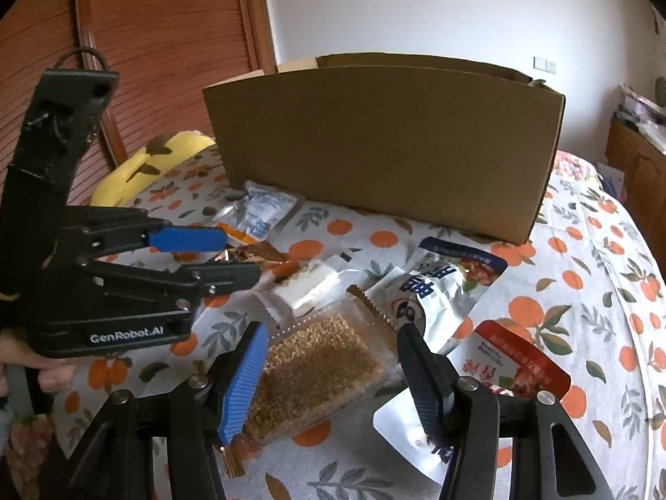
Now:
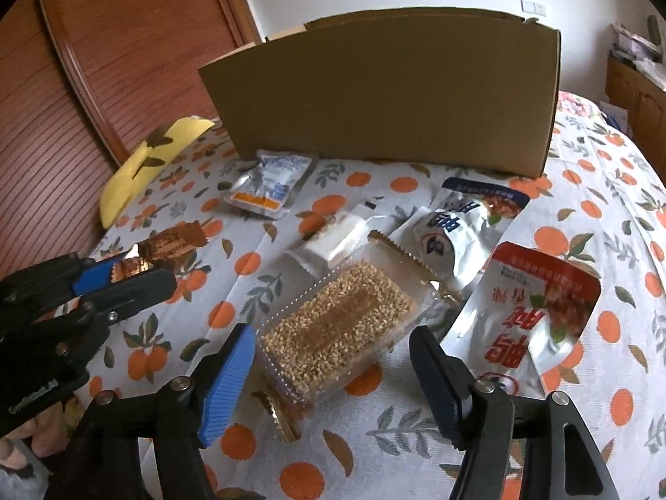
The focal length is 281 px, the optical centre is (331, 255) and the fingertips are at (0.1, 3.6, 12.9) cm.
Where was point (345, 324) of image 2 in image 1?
[305, 376]
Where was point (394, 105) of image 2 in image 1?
[385, 157]
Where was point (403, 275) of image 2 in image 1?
[373, 336]
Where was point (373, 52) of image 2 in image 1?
[372, 101]
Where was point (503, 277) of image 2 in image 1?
[479, 351]
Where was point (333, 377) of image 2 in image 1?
[284, 425]
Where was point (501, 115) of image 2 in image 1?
[491, 179]
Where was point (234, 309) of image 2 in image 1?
[197, 340]
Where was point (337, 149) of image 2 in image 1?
[324, 192]
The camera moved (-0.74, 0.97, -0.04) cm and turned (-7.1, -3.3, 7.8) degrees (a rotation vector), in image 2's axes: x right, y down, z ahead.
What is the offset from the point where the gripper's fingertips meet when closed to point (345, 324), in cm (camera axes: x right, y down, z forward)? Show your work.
Match in image 1: (305, 376)
Lens distortion: too large to triangulate
Depth by eye ≈ 12.4 cm
Right of the camera = (x − centre x) × depth / focal length = (345 − 331) × 12.4 / 281 = 0.6 cm
Down from the camera = (y − centre y) × depth / focal length = (324 − 255) × 12.4 / 281 = 3.0 cm
Offset = (right, down, depth) − fingertips = (0.6, 3.0, 12.4) − (0.1, 3.6, 12.9) = (0.5, -0.6, -0.5) cm
Between the fingers? yes
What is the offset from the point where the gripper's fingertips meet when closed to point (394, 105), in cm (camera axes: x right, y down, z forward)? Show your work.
Match in image 1: (385, 157)
Lens distortion: too large to triangulate
Depth by eye ≈ 18.3 cm
Right of the camera ≈ 4.7 cm
Down from the camera ≈ -11.2 cm
Offset = (right, down, depth) − fingertips = (4.7, -11.2, 18.3) − (0.1, 3.6, 12.9) = (4.6, -14.8, 5.4) cm
Between the fingers? no
